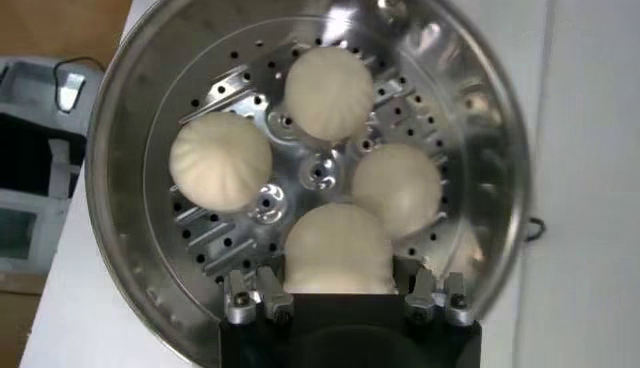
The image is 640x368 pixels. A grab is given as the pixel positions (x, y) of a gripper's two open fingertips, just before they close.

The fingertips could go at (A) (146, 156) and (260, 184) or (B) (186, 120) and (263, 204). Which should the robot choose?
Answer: B

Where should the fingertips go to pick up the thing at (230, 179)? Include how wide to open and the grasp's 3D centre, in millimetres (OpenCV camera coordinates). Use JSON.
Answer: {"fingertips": [[177, 202], [267, 126]], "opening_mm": 90, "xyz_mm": [-77, -17, 254]}

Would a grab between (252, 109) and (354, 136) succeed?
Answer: No

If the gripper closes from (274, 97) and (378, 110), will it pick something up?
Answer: Yes

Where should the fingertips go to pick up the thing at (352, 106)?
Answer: [[278, 77], [376, 117]]

